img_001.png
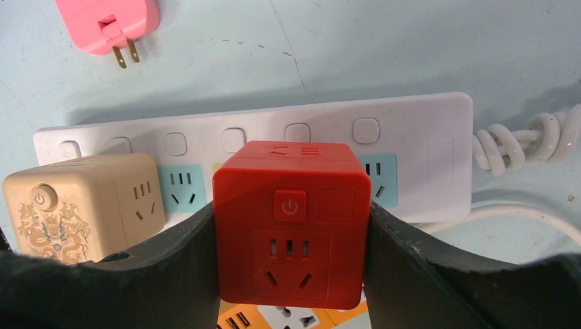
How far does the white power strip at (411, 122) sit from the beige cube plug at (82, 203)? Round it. Around 18 cm, point to point.
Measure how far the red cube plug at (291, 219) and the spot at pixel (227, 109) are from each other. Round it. About 14 cm, straight-line.
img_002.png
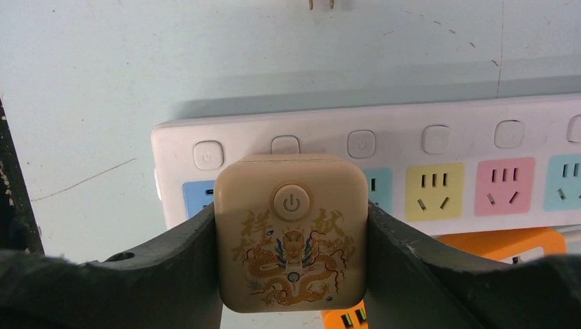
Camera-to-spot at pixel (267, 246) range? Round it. Close to 11 cm.
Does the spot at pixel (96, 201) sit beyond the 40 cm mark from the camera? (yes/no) no
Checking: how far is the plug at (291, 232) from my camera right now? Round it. I'd say 10 cm.
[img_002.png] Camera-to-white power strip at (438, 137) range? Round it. It's roughly 16 cm from the lens.
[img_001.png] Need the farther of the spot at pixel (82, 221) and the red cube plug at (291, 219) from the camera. The spot at pixel (82, 221), it's more distant.
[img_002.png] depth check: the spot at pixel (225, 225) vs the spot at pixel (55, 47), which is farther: Farther: the spot at pixel (55, 47)
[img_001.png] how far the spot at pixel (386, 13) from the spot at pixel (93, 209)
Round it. 21 cm
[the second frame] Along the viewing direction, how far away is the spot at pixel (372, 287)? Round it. It's 11 cm away.
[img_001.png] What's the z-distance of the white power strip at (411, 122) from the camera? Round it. About 17 cm.
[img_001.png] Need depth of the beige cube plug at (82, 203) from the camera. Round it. Looks like 15 cm.
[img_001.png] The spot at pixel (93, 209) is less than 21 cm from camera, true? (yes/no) yes
